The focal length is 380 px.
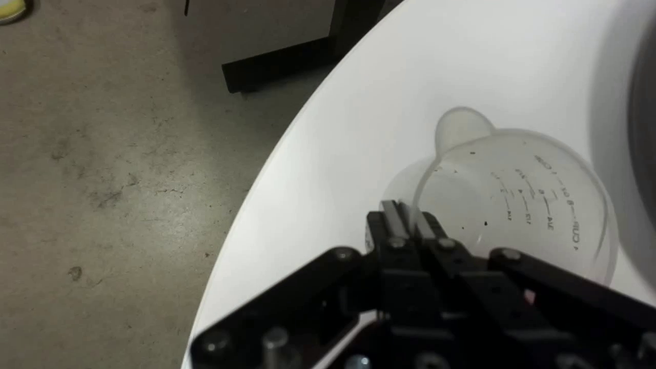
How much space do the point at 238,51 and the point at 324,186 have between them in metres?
0.87

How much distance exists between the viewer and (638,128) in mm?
236

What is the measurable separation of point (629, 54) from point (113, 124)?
1.05 meters

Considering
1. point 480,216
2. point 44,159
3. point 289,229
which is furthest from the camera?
point 44,159

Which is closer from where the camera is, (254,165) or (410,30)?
(410,30)

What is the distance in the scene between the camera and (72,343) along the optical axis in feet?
3.09

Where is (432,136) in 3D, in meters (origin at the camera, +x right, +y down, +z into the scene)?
(0.069, -0.032, 0.250)

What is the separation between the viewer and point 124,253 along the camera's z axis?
0.96 meters

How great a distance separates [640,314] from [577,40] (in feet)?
0.75

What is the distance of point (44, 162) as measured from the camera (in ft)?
3.14

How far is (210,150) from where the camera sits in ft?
3.25

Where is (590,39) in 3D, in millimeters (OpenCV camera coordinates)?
(181, -101, 260)

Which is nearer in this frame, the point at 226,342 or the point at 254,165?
the point at 226,342

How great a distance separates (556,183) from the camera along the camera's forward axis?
0.592 feet

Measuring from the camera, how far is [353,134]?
0.807 feet

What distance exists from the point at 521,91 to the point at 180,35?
0.97 m

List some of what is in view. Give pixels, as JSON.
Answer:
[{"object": "transparent jar", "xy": [523, 169]}]

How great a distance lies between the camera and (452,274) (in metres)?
0.11
